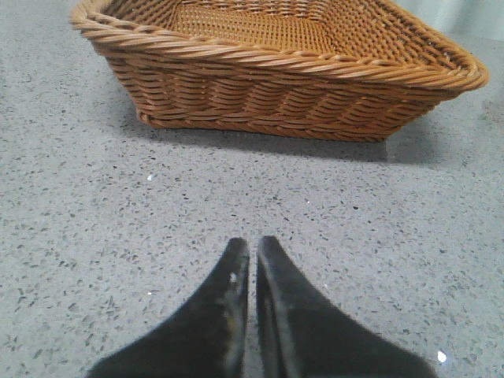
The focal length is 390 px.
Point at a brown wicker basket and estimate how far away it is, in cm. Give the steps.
Pixel: (349, 70)
Edges: (113, 70), (486, 70)
Apparent size = 486 - 113 = 373 px
Physical size ≈ 21.2 cm
Depth = focal length · physical size / apparent size = 390 · 21.2 / 373 = 22.2 cm
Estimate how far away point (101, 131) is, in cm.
23.6
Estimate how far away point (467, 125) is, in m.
0.325
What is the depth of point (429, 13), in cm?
62.8
